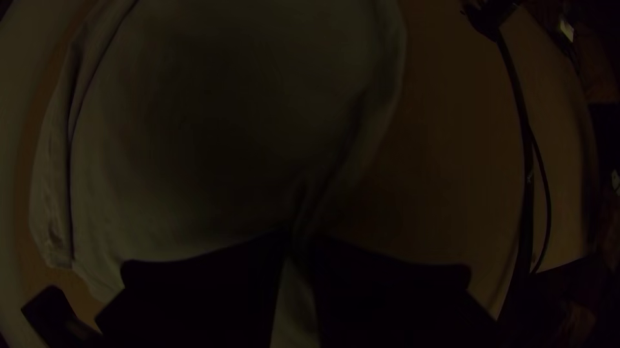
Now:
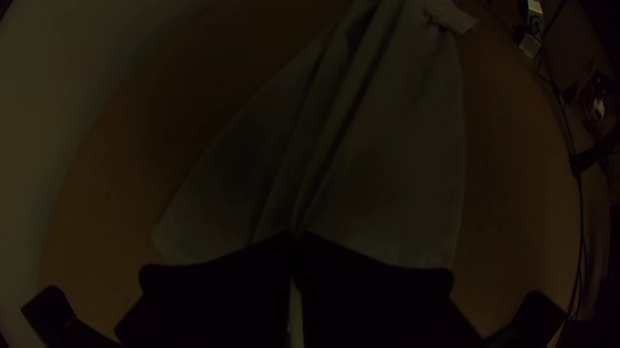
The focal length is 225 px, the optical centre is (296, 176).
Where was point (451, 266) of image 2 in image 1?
[117, 205]
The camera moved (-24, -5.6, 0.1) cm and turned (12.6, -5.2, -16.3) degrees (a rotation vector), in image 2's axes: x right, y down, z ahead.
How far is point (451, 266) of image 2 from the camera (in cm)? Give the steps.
Same point in image 1: (117, 205)
Lens distortion: too large to triangulate
Depth by eye ≈ 13.0 cm
